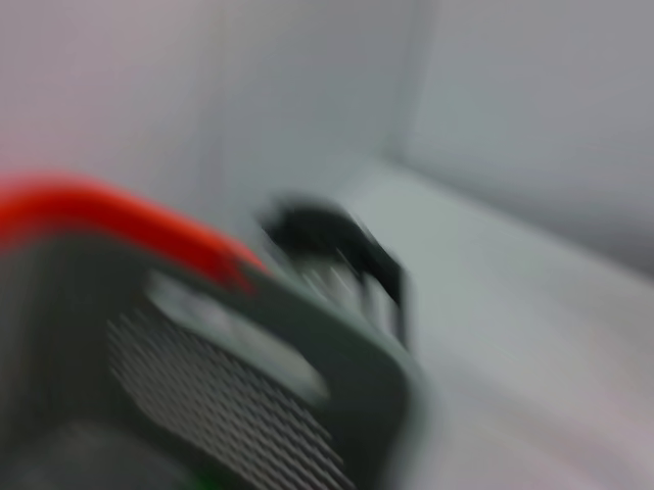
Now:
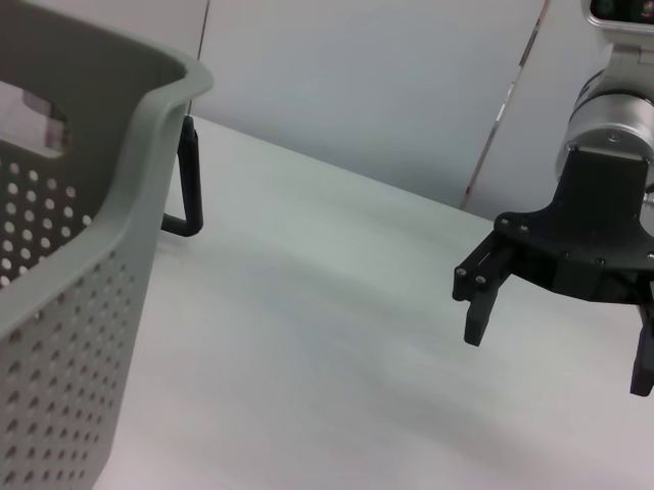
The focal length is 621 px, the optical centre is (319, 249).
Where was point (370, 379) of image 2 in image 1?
out of view
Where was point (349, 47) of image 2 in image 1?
[569, 118]
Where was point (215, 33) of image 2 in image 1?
[429, 98]
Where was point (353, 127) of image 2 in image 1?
[564, 194]
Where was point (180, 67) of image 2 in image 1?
[403, 381]
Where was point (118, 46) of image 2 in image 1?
[353, 337]
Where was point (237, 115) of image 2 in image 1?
[444, 174]
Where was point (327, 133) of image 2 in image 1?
[536, 198]
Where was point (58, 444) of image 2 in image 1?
out of view
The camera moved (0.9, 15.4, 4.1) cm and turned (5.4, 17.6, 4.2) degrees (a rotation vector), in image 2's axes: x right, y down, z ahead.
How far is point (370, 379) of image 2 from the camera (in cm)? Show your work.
Same point in image 1: out of view, so can't triangulate
Estimated depth ≈ 41.3 cm
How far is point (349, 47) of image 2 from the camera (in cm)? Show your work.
Same point in image 1: (569, 118)
Lens distortion: small
Without the rotation = (569, 118) rotated by (-5.4, -17.6, -4.2) degrees = (357, 175)
Parallax in y = 175 - 47 = 128 px
Pixels from centre = 175 - 249 = -74 px
Depth = (focal length · move down - pixels from centre · move ahead) / parallax = (621 · 15.4 - (-74) · 4.1) / 128 = (9563.4 - (-303.4)) / 128 = 9866.8 / 128 = 77.1 cm
